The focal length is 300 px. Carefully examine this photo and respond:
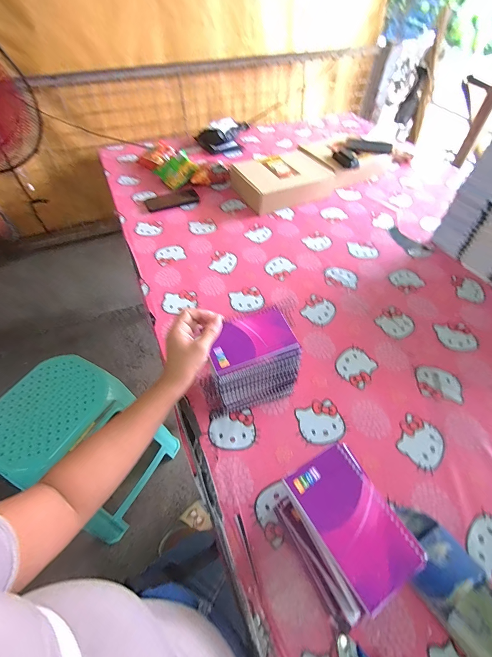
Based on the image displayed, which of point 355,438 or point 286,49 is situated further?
point 286,49

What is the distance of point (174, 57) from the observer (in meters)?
1.15

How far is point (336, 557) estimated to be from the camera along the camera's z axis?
0.972 ft

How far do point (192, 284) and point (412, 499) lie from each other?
1.957 ft

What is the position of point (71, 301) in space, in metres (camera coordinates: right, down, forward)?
(-0.969, -0.149, 1.683)

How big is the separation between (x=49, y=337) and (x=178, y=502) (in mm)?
1168

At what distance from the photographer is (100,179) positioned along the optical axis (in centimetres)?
137.3

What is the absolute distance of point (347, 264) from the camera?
797 millimetres

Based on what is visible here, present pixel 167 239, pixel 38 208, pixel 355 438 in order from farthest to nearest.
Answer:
pixel 38 208, pixel 167 239, pixel 355 438

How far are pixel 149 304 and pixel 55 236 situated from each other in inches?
43.90

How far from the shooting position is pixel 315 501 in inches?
12.76

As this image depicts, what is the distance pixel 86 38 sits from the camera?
1.01 m

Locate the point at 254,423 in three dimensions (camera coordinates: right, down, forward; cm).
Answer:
(1.5, 16.3, 52.3)

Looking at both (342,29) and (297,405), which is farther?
(342,29)

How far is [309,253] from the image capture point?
821mm

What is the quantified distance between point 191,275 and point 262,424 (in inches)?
16.19

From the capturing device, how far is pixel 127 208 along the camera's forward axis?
3.051 feet

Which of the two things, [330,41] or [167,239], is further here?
[330,41]

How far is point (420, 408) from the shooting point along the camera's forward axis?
54.4cm

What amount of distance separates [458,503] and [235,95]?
1568 mm

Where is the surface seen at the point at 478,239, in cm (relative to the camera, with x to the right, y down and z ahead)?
(57.1, -21.8, 74.6)

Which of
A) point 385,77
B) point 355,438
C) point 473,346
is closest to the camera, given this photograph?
point 355,438

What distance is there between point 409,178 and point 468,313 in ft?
2.21
